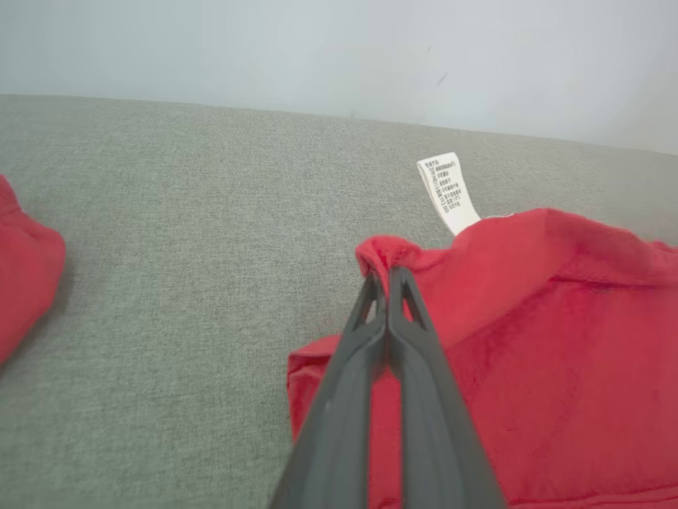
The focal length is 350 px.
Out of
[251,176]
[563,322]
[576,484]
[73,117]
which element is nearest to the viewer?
[576,484]

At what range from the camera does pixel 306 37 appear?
0.423m

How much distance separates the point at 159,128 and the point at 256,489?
260 mm

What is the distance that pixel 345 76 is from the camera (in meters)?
0.460

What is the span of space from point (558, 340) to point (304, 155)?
21.9 cm

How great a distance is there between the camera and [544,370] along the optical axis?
16.6 cm

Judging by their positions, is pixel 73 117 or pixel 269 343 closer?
pixel 269 343

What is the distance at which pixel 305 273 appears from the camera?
0.631 ft

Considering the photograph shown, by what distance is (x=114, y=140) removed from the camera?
26.0 cm

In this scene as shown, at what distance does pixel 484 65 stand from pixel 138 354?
0.530m

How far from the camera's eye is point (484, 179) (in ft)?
0.951

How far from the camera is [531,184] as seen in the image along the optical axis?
11.85 inches

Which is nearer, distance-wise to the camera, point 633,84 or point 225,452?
point 225,452

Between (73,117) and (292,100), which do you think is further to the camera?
(292,100)

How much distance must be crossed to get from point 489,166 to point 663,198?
22.2 cm

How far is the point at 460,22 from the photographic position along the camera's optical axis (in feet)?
1.404

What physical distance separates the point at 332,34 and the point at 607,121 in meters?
0.508

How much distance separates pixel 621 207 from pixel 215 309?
0.365 metres

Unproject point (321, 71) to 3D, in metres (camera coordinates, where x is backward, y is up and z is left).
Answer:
(-0.452, 0.234, 0.021)

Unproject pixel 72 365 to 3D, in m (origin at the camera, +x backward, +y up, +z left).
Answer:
(-0.149, -0.046, 0.109)

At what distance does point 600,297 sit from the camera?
0.200 meters

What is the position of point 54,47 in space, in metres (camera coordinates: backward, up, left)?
(-0.396, 0.222, 0.304)

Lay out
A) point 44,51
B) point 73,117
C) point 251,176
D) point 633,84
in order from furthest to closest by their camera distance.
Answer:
point 633,84 > point 44,51 > point 73,117 > point 251,176
